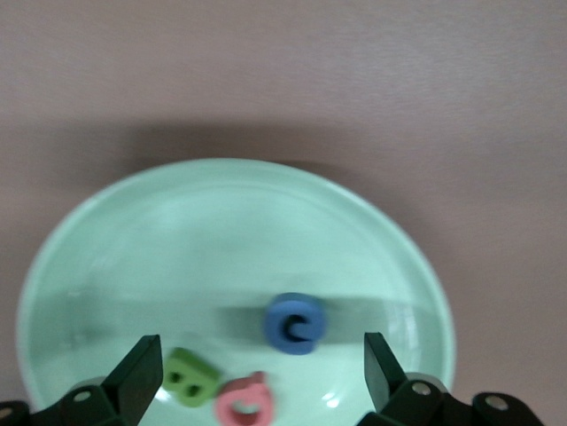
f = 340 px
- If the blue letter at (294, 322) had been mistakenly moved to exactly where the green letter at (190, 376) is, which way would it need to go back in the image, right or left?
- right
- With image rows numbered from the top starting at zero, is the row number of the blue letter at (294, 322) smaller than that of the pink letter at (245, 399)?
- yes
- The green letter at (190, 376) sits toward which compass direction, west or east, if this photo was taken with the camera level and looking north?
- west
